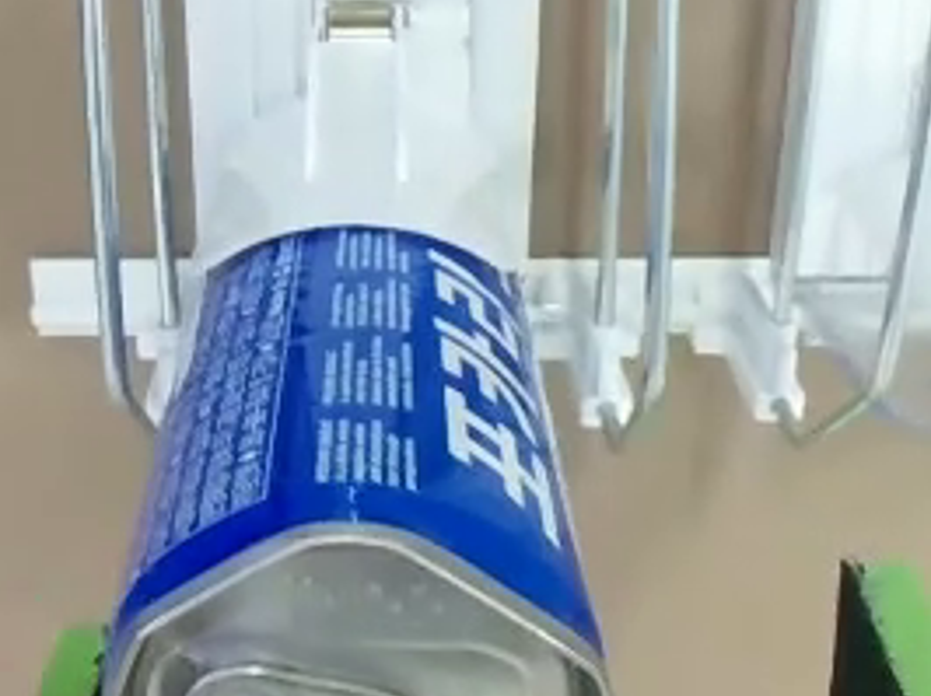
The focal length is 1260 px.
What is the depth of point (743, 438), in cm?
27.9
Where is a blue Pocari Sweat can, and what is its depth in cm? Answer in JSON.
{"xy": [369, 529], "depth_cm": 11.5}
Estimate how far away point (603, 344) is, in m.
0.26
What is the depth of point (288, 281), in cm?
16.0
